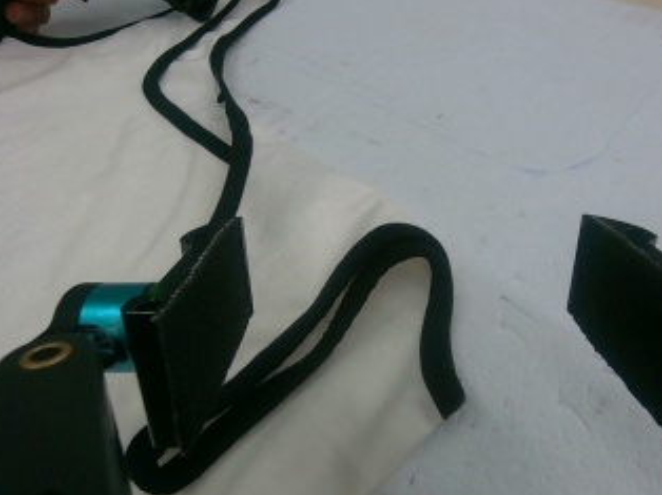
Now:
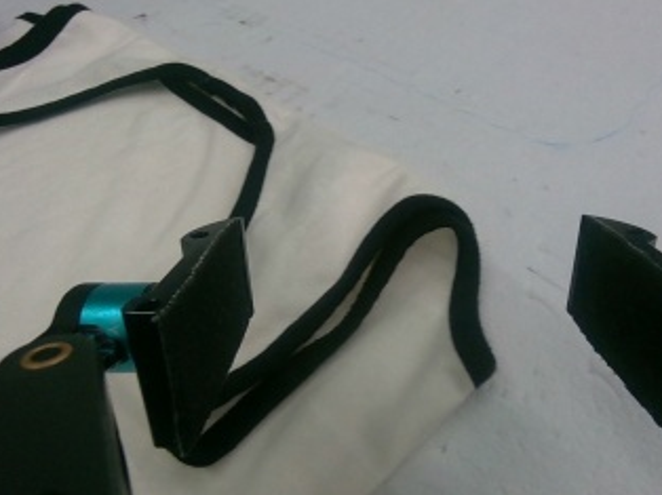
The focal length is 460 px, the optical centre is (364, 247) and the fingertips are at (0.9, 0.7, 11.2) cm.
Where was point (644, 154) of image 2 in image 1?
[619, 182]
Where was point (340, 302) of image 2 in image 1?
[312, 329]
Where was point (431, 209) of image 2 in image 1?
[405, 238]
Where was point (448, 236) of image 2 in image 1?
[421, 266]
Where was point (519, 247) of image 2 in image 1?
[493, 275]
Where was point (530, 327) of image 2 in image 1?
[501, 357]
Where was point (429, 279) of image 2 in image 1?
[401, 308]
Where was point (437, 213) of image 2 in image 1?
[411, 242]
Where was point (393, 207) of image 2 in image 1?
[367, 234]
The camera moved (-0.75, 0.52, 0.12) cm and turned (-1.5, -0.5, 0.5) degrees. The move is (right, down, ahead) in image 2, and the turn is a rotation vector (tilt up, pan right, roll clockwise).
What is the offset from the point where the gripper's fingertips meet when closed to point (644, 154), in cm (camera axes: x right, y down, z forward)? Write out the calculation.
In image 1: (619, 182)
Lens distortion: small
Corrected for the turn = (619, 182) rotated by (1.5, 0.5, -0.5) degrees = (625, 167)
Disparity in x = 625 - 644 = -19 px
Pixels from centre = 625 - 364 = 261 px
Depth = (focal length · move right - pixels from centre · move ahead) / disparity = (460 · (-0.75) - 261 · 0.12) / (-19) = (-345 - 31.32) / (-19) = -376.32 / (-19) = 19.8 cm
Right of the camera ≈ 12.2 cm
Down from the camera ≈ -4.1 cm
Offset = (right, down, depth) - fingertips = (12.2, -4.1, 19.8) - (0.9, 0.7, 11.2) = (11.3, -4.8, 8.6) cm
Between the fingers? no
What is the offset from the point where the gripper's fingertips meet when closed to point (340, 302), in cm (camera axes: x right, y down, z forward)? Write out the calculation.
In image 1: (312, 329)
Lens distortion: small
Corrected for the turn = (312, 329) rotated by (1.5, 0.5, -0.5) degrees = (317, 317)
Disparity in x = 317 - 340 = -23 px
Pixels from centre = 317 - 364 = -47 px
Depth = (focal length · move right - pixels from centre · move ahead) / disparity = (460 · (-0.75) - (-47) · 0.12) / (-23) = (-345 - (-5.64)) / (-23) = -339.36 / (-23) = 14.8 cm
Right of the camera = (x - centre x) · depth / focal length = (340 - 364) · 14.8 / 460 = -0.8 cm
Down from the camera = (y - centre y) · depth / focal length = (302 - 247) · 14.8 / 460 = 1.8 cm
Offset = (right, down, depth) - fingertips = (-0.8, 1.8, 14.8) - (0.9, 0.7, 11.2) = (-1.7, 1.1, 3.6) cm
Between the fingers? no
